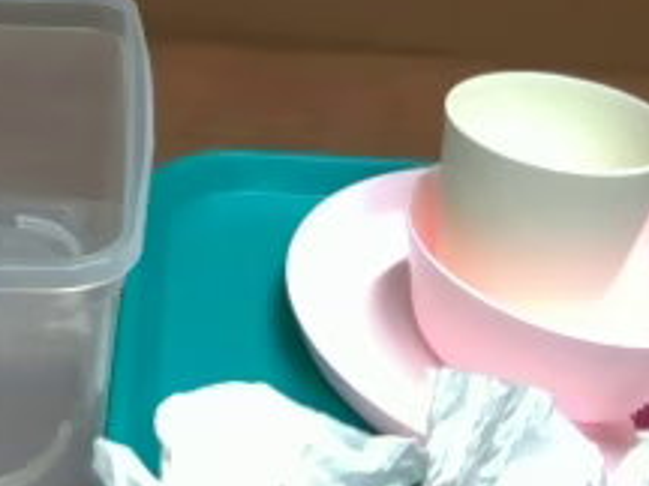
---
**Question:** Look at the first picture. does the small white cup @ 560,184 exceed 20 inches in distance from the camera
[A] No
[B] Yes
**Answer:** [A]

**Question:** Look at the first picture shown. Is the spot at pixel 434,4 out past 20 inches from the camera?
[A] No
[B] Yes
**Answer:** [B]

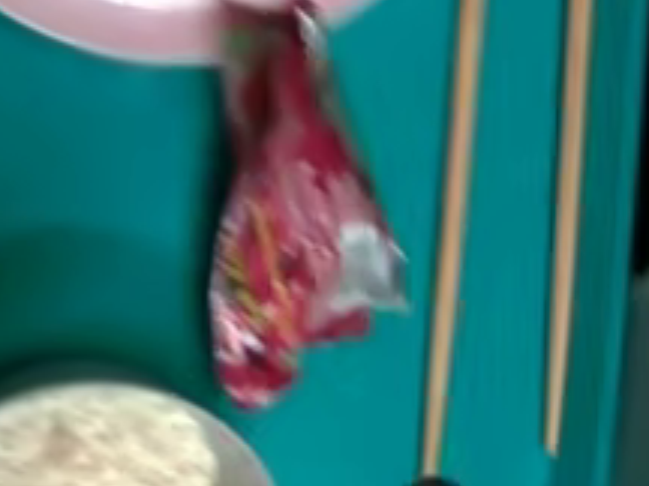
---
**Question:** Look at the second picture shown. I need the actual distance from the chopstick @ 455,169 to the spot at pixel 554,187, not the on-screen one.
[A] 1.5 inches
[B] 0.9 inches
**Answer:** [A]

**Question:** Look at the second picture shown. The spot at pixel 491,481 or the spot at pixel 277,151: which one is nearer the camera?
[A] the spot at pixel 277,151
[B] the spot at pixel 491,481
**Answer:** [A]

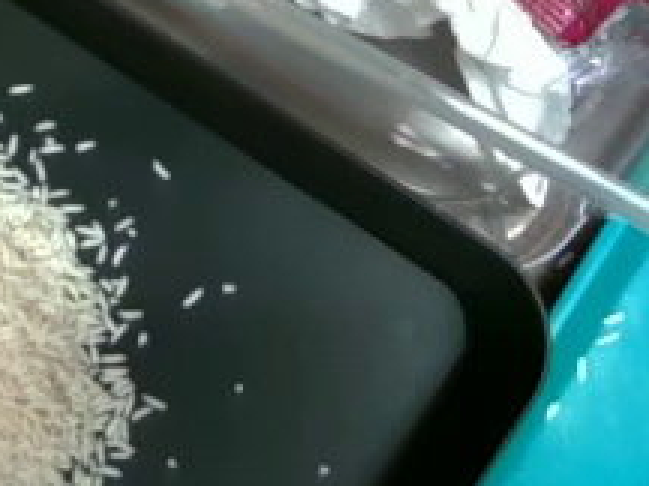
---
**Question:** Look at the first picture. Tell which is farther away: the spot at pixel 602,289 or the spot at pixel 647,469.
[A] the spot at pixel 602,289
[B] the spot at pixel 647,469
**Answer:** [A]

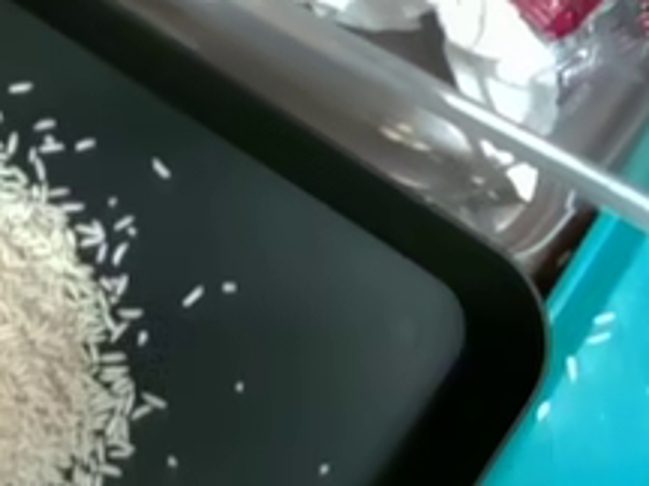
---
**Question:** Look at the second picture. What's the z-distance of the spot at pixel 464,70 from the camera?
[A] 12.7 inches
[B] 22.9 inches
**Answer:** [A]

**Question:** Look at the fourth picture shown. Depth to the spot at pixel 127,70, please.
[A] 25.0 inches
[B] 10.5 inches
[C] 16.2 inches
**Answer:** [B]

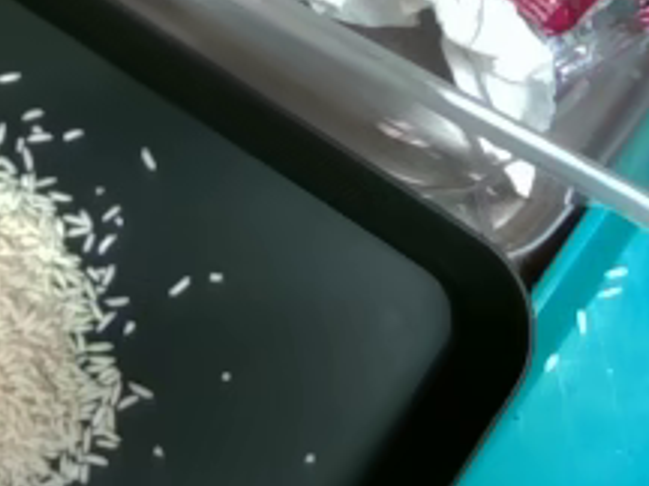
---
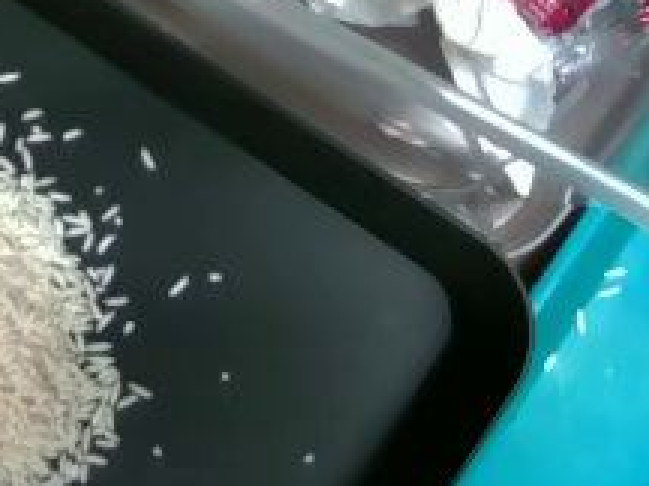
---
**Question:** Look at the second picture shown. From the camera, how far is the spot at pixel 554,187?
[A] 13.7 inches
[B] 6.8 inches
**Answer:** [A]

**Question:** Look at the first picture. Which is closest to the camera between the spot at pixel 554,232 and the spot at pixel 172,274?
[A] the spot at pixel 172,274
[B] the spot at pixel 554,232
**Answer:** [B]

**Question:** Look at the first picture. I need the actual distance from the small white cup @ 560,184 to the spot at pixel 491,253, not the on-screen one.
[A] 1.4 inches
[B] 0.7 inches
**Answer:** [A]

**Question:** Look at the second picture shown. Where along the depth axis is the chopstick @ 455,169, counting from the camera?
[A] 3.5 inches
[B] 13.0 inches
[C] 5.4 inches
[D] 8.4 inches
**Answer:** [B]

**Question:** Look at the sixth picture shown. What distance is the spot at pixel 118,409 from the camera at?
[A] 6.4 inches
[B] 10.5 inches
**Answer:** [B]

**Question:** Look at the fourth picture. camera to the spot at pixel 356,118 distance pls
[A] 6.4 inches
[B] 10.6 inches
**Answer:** [B]

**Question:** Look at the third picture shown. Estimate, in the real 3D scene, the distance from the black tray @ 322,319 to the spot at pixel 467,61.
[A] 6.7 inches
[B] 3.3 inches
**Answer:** [B]

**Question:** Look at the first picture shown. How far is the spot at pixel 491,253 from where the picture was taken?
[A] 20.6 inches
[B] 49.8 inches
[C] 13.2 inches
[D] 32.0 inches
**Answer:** [C]

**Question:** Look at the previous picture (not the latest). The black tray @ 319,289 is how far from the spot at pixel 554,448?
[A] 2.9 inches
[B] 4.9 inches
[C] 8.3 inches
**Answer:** [A]

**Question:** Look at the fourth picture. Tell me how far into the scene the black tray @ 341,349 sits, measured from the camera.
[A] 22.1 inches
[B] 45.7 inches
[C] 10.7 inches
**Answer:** [C]

